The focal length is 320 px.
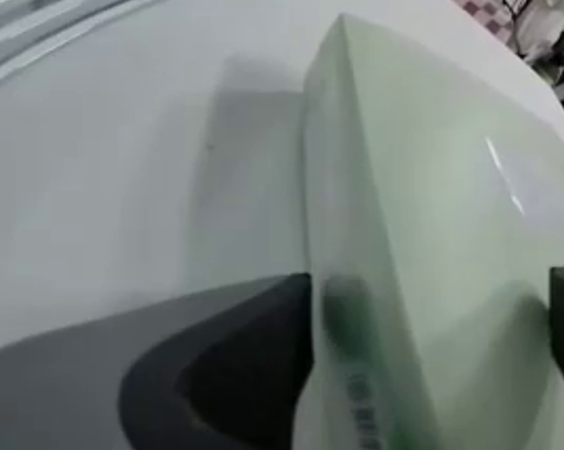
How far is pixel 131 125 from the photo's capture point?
0.18 metres

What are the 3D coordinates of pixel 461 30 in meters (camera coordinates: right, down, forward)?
(0.305, -0.346, 0.429)

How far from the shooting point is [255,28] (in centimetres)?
24.1

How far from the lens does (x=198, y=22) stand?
22.2cm

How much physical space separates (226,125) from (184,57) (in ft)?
0.20

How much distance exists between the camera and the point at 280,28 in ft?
0.83

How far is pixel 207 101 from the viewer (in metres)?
0.20

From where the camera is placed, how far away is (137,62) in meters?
0.19

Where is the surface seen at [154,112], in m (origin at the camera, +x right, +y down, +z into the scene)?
(-0.077, -0.060, 0.187)

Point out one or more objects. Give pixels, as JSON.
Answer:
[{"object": "folder", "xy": [440, 282]}]

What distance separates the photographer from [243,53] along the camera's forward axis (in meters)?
0.23

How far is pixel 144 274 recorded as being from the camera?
15.3 centimetres
